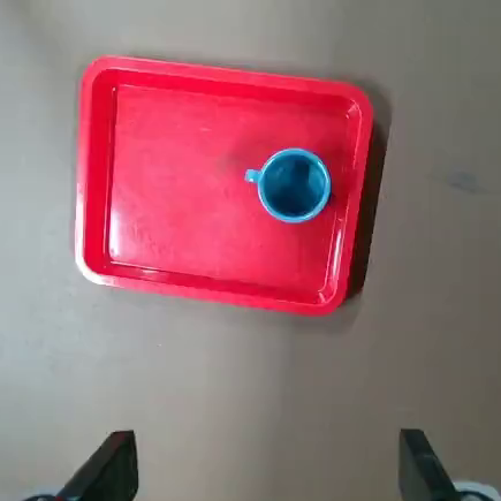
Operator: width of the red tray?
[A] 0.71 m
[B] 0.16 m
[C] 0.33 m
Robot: C
